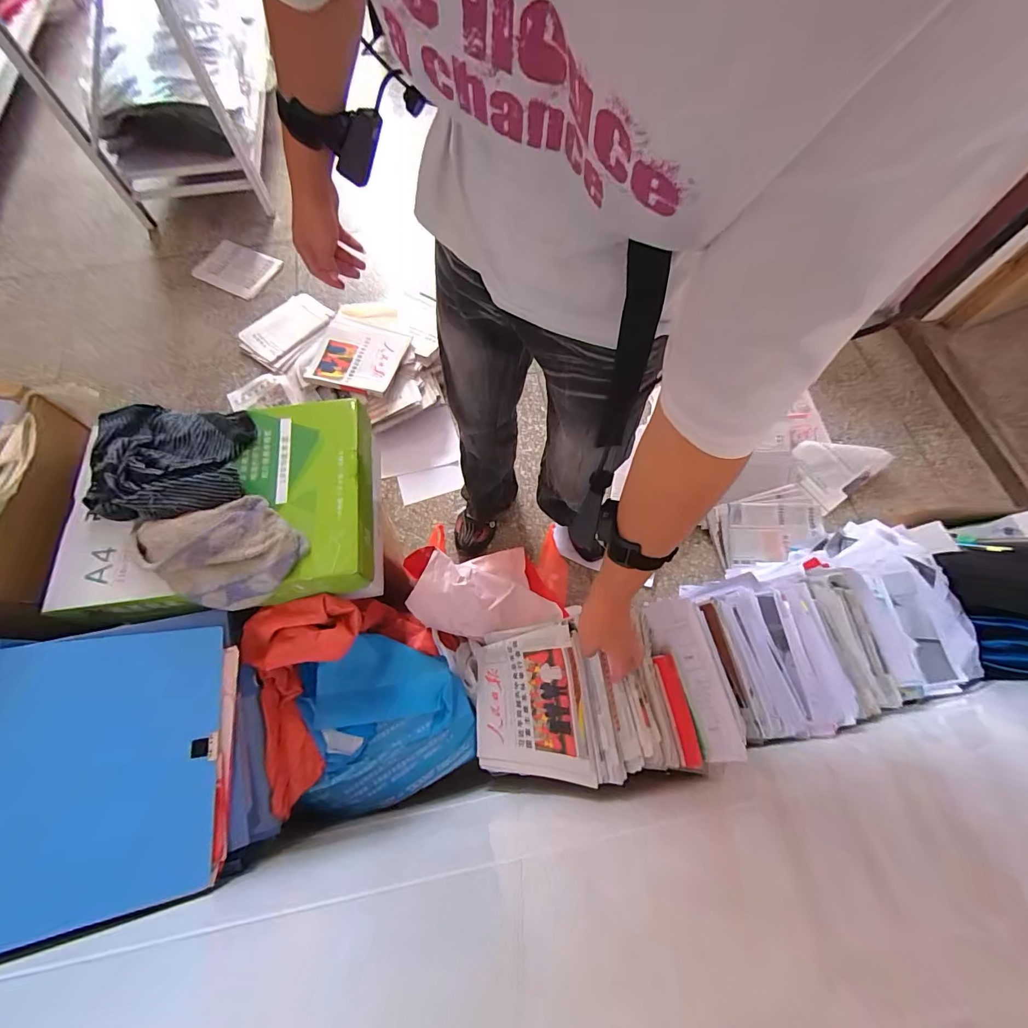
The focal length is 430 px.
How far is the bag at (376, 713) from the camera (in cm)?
77.1
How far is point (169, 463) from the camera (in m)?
0.640
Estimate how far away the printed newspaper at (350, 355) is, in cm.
130.4
